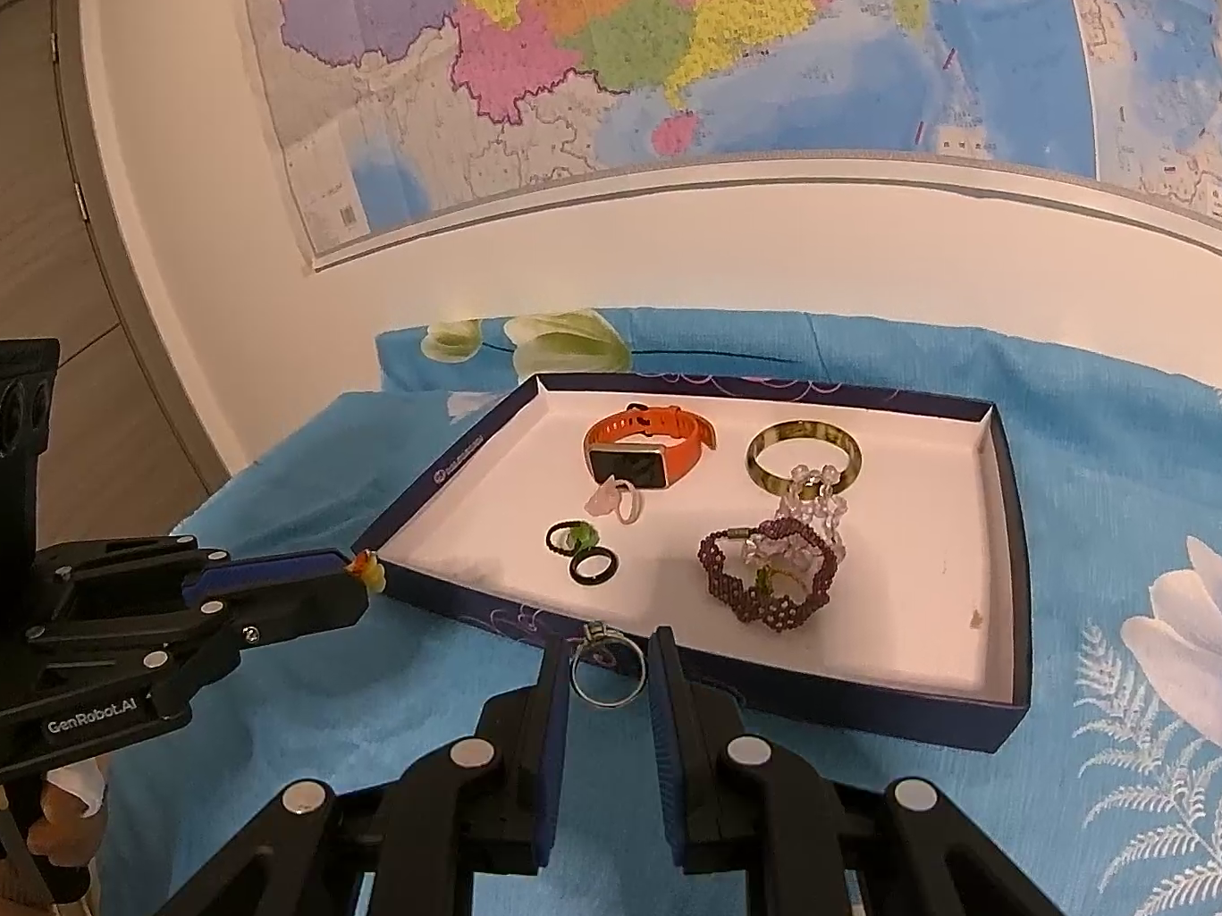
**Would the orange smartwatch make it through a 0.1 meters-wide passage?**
Yep.

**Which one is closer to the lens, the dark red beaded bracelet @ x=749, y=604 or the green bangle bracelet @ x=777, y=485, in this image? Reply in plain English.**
Between the dark red beaded bracelet @ x=749, y=604 and the green bangle bracelet @ x=777, y=485, the one closer to the camera is the dark red beaded bracelet.

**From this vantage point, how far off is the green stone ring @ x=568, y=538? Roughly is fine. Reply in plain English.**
From the viewpoint of this photo, the green stone ring @ x=568, y=538 is 0.26 meters away.

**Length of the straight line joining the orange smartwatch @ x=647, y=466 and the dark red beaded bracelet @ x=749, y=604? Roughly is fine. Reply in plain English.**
Measured in 3D, the distance from the orange smartwatch @ x=647, y=466 to the dark red beaded bracelet @ x=749, y=604 is 0.10 meters.

